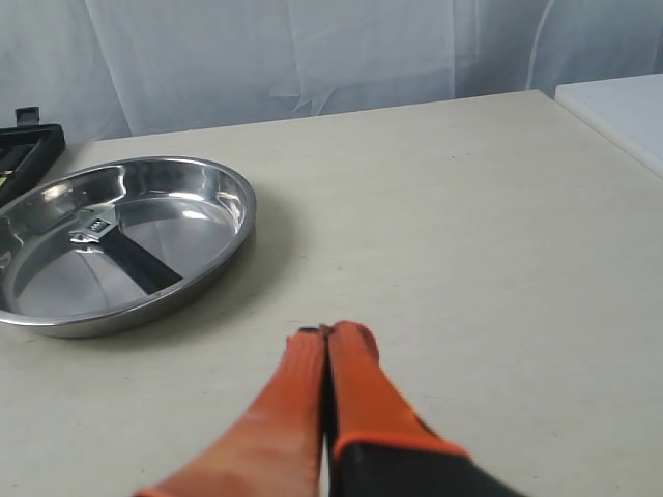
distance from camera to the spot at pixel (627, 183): 491 mm.
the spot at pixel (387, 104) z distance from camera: 764 mm.
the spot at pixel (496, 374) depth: 322 mm.
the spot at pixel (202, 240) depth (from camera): 464 mm.
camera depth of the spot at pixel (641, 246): 413 mm.
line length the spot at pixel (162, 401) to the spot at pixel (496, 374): 211 mm.
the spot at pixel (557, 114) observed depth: 630 mm.
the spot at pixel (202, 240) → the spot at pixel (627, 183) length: 403 mm.
